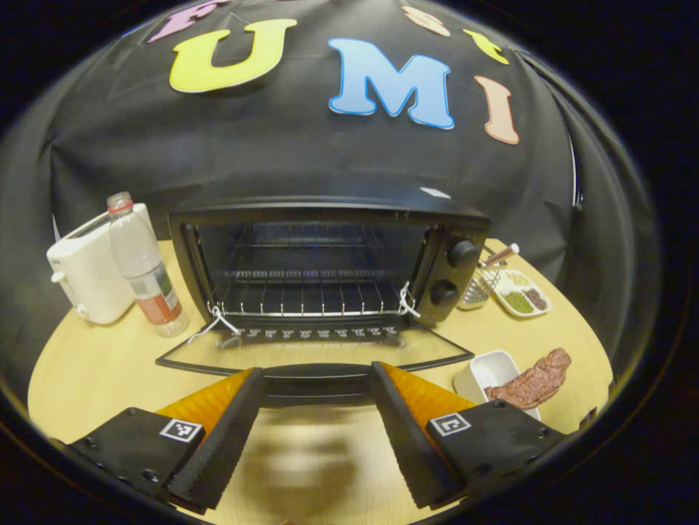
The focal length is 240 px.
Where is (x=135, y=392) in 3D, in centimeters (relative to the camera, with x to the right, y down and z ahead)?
(-25.0, 18.4, 14.6)

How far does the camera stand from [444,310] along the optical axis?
282 millimetres

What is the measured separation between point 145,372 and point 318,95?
2.196 ft

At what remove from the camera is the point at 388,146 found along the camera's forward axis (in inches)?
19.86

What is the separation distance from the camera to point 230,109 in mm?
368

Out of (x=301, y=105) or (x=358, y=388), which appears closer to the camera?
(x=358, y=388)

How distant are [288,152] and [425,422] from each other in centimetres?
55.9

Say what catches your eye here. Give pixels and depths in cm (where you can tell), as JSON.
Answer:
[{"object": "wire basket", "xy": [480, 288]}, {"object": "white toaster", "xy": [90, 273]}, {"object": "plastic bottle", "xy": [141, 266], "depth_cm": 18.9}, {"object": "wire rack", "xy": [309, 299]}, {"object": "door handle", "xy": [316, 380]}, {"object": "black electric oven", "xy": [323, 219], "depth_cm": 19.7}]

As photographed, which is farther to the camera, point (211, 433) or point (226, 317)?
point (226, 317)

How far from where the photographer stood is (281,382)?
128 mm

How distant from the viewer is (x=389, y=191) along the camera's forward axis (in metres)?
0.262

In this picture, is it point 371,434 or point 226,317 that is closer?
point 371,434

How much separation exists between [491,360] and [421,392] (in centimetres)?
20.7

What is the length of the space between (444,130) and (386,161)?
20.9 cm

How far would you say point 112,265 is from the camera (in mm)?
229

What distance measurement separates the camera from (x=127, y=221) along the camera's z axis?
0.529ft

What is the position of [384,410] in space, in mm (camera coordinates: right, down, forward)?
(23, 89, 102)

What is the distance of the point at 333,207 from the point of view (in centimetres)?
19.5
